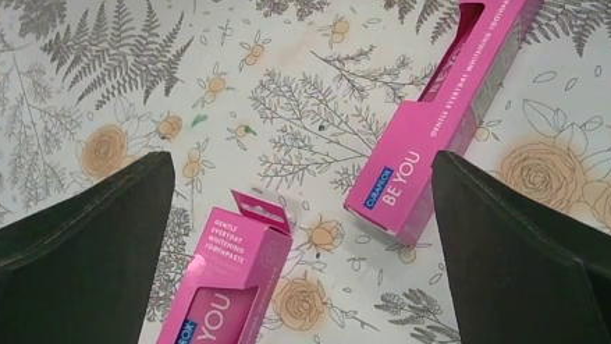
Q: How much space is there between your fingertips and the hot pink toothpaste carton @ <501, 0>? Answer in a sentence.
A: The gap is 7.1 inches.
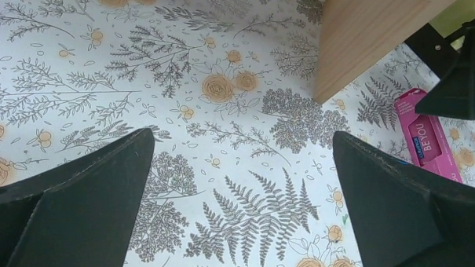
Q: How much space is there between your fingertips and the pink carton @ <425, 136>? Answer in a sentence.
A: The gap is 15.0 inches.
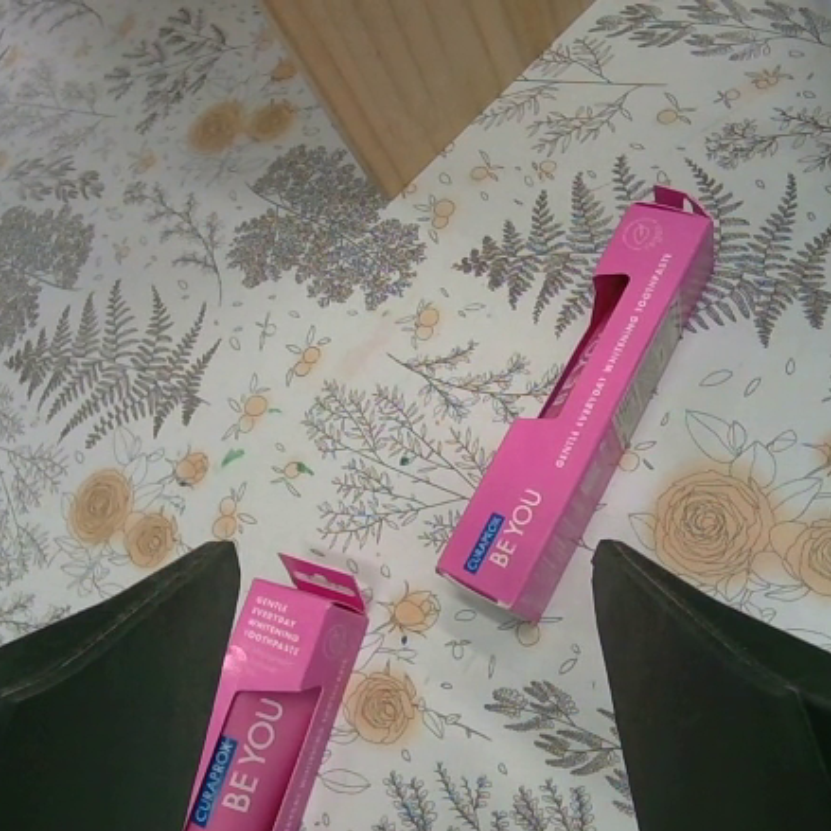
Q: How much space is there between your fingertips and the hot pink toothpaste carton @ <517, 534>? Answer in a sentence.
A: The gap is 4.3 inches.
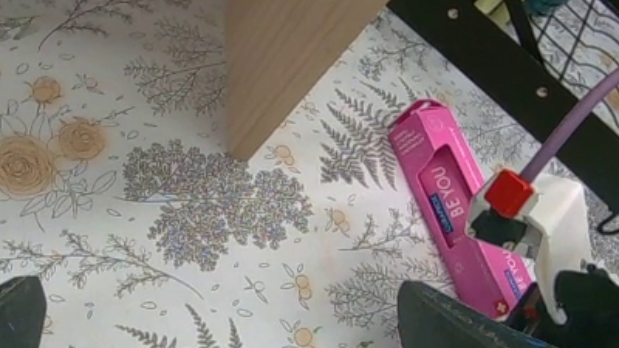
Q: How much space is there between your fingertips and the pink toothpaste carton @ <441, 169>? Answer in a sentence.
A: The gap is 13.7 inches.
